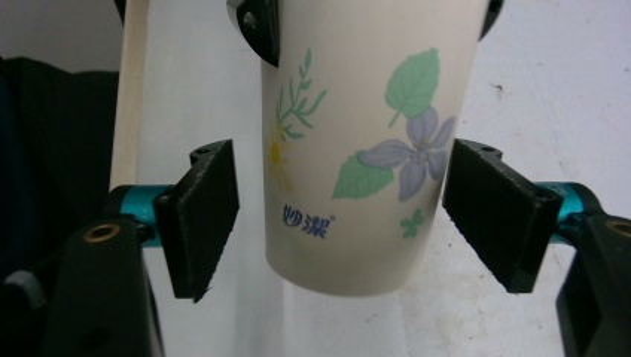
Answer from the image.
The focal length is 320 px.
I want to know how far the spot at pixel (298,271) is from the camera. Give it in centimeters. about 8.7 centimeters
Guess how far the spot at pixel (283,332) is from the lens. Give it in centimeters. about 16.6 centimeters
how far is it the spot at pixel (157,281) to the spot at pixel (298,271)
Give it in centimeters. about 10.9 centimeters
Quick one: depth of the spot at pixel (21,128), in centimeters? about 25.5 centimeters
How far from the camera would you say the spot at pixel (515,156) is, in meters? about 0.238 meters
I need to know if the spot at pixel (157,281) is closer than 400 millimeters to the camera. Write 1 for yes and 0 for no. 1
